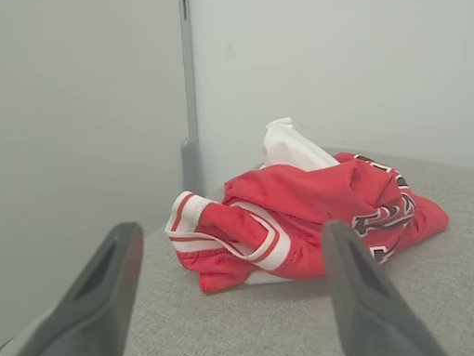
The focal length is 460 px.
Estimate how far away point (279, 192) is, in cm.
34.1
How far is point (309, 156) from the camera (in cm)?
38.5
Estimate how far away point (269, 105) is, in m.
0.882
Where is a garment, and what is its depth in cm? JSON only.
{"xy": [244, 238], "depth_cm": 30.8}
